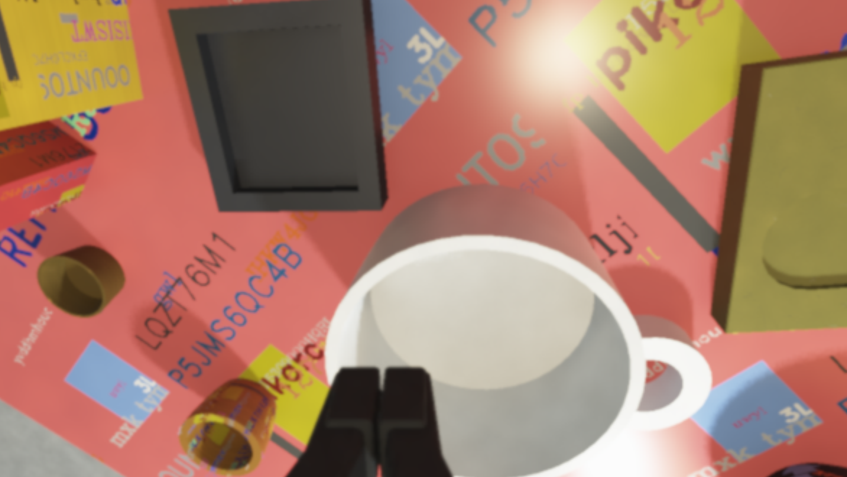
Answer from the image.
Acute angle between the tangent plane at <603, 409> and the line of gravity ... 1°
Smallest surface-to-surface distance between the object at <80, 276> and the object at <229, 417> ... 70mm
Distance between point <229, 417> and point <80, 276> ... 110mm
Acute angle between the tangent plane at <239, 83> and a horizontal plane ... 0°
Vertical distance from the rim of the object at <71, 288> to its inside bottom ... 14mm
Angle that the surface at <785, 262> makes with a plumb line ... 90°
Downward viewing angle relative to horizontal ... 65°
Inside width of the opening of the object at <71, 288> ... 33mm
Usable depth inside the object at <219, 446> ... 28mm
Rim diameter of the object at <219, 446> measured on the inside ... 36mm
